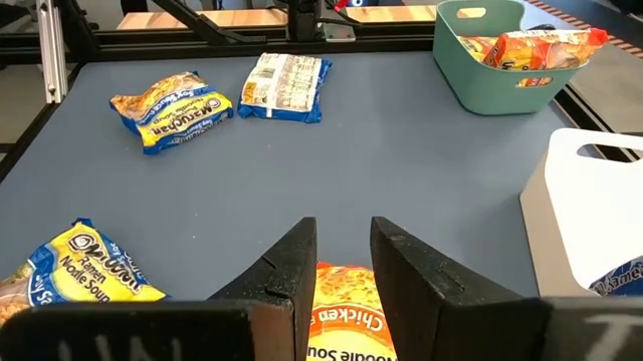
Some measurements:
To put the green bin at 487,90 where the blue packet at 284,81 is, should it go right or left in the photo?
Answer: left
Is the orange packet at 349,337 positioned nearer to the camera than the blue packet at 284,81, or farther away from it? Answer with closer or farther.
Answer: closer
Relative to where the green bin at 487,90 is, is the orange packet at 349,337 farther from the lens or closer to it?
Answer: closer
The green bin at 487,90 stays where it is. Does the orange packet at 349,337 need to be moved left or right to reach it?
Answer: right
